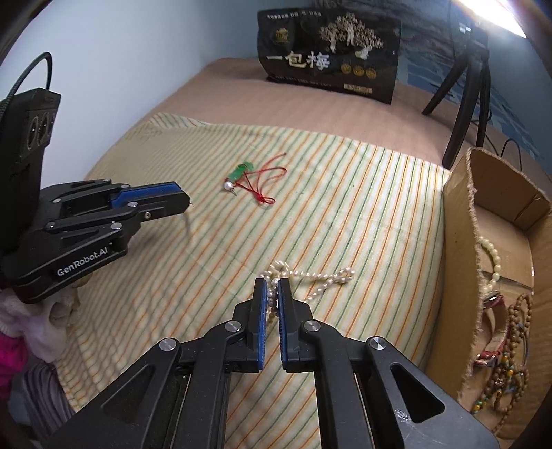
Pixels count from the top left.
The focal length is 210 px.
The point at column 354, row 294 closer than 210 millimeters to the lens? Yes
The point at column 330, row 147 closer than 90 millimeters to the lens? No
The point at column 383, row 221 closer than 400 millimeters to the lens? Yes
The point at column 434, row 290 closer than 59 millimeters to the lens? No
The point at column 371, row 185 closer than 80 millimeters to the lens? No
